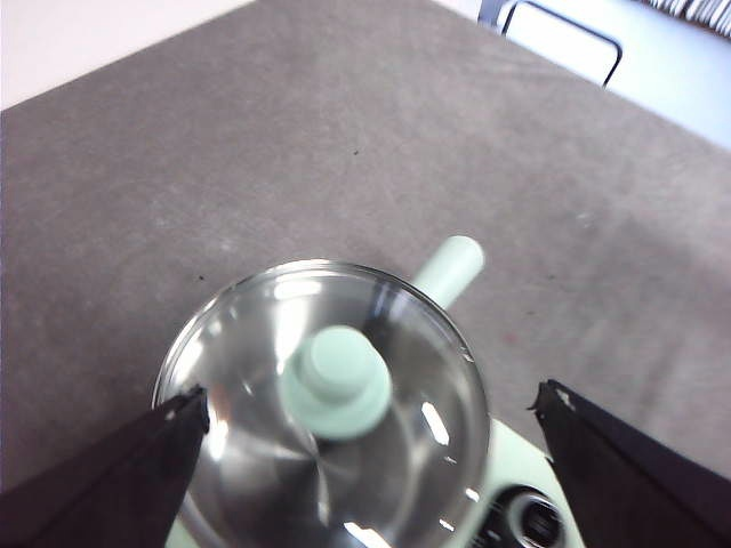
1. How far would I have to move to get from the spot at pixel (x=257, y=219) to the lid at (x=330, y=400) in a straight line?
roughly 30 centimetres
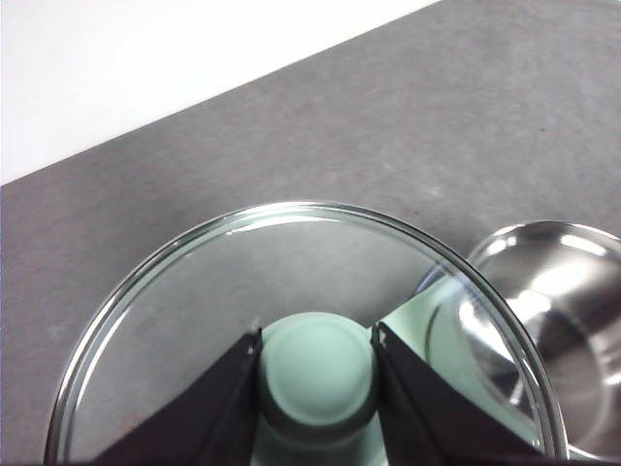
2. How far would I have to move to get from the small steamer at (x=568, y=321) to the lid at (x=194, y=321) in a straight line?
roughly 32 centimetres
